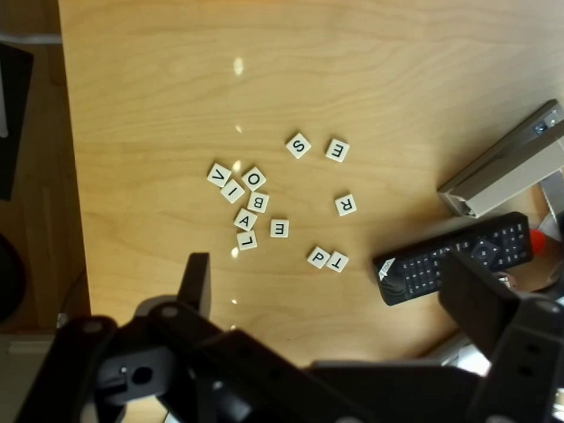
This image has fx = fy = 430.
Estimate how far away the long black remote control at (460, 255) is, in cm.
41.4
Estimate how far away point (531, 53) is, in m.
0.403
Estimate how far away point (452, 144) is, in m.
0.428
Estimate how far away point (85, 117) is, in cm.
41.1
